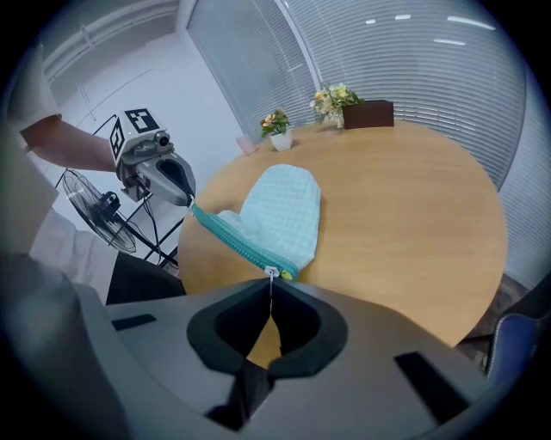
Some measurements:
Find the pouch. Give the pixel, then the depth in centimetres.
[281, 211], 18.5 cm
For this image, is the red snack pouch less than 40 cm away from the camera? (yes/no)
Not visible.
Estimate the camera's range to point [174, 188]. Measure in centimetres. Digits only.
16.9
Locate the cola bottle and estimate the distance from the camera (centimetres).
No cola bottle in view.
